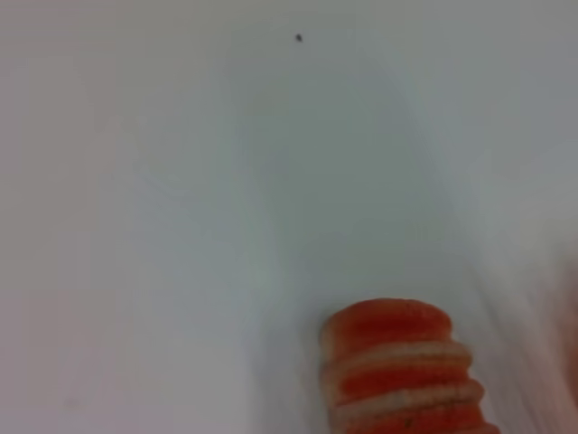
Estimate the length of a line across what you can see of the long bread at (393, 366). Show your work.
True span ≈ 5.3 cm
Edge pixels: (321, 366), (470, 366)
Span in the image = 470 - 321 = 149 px
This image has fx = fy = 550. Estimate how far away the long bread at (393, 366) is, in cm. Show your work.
Distance = focal length · true span / span in the image = 550 · 5.3 / 149 = 19.6 cm
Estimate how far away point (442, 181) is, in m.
0.291
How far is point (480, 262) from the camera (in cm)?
27.1
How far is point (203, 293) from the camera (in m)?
0.219
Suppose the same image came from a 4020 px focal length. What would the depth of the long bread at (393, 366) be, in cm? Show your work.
Distance = focal length · true span / span in the image = 4020 · 5.3 / 149 = 143.0 cm
